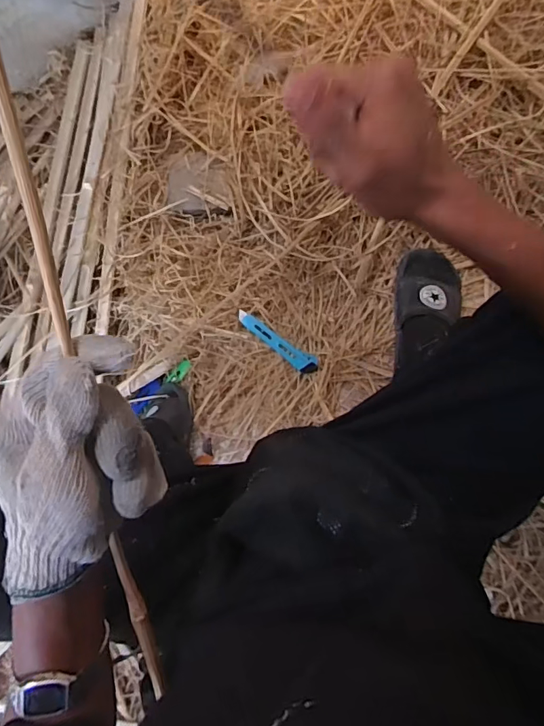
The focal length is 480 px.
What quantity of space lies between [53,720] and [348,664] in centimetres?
21.8

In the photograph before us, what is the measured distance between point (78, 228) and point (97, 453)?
0.67 meters

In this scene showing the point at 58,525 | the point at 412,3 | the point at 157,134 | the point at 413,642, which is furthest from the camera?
the point at 157,134

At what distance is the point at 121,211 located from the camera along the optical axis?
817 millimetres

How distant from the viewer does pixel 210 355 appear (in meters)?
0.81

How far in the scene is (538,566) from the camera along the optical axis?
739mm

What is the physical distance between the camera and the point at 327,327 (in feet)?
2.60

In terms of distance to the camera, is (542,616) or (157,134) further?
(157,134)

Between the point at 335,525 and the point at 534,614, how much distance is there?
54.6cm

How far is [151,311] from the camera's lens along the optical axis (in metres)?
0.81

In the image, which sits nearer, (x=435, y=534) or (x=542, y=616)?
(x=435, y=534)

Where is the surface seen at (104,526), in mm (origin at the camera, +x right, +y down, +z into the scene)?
(-108, 104, 312)

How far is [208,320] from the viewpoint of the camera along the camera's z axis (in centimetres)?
79.2

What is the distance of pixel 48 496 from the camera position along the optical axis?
258 millimetres

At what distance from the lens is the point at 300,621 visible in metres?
0.41

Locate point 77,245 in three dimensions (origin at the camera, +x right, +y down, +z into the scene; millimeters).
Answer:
(-342, -207, 828)

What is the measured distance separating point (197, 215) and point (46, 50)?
1.334ft

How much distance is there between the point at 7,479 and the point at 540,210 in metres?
0.82

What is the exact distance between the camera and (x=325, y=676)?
1.300ft

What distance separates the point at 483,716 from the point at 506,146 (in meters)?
0.72

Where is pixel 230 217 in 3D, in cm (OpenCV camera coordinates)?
(-7.0, -24.3, 78.9)

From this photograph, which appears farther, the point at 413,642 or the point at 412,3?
the point at 412,3

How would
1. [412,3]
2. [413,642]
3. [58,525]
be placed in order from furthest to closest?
1. [412,3]
2. [413,642]
3. [58,525]
